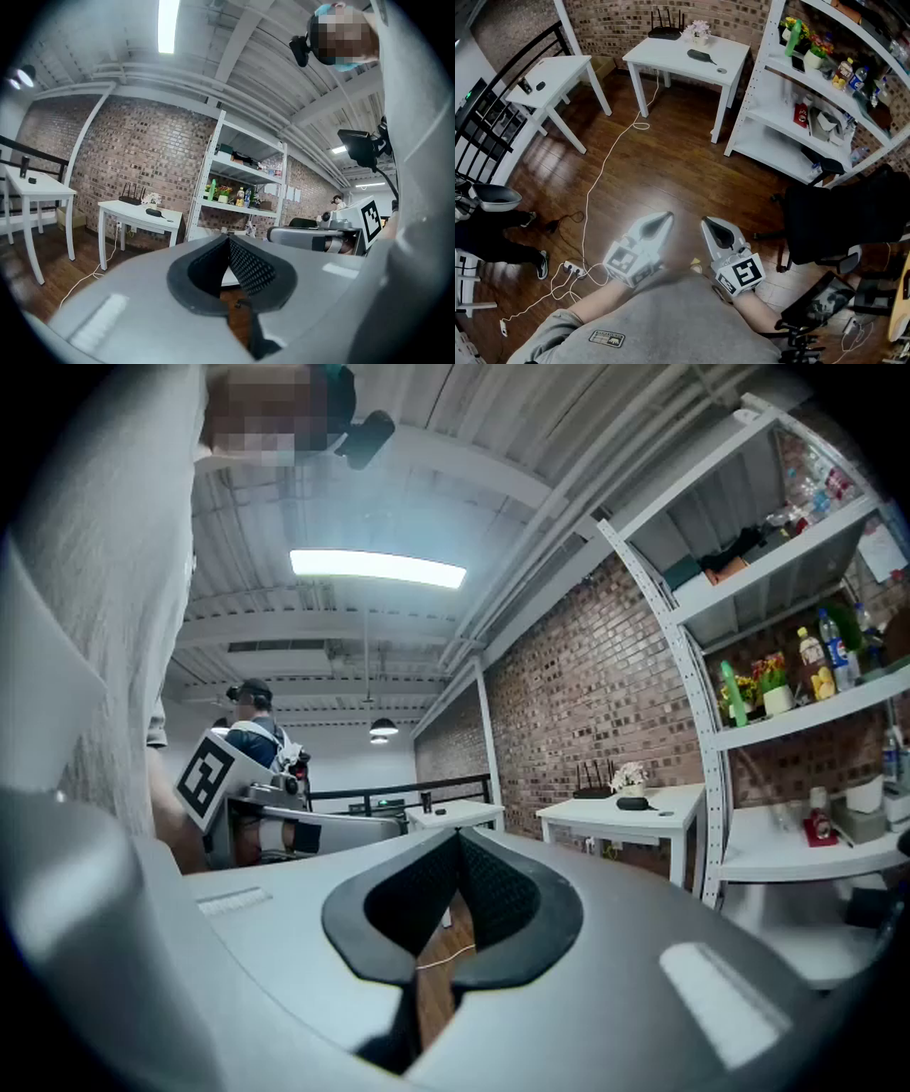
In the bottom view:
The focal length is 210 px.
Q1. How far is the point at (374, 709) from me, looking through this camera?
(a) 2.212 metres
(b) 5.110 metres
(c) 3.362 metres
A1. b

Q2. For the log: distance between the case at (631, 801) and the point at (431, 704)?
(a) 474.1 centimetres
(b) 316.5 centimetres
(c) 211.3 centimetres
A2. a

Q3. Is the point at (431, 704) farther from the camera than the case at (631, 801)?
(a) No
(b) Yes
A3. b

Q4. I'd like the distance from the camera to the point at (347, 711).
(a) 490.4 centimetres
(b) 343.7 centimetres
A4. a

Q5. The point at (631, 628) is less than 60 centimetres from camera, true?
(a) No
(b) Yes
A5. a

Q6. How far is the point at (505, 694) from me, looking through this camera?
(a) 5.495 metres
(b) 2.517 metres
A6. b

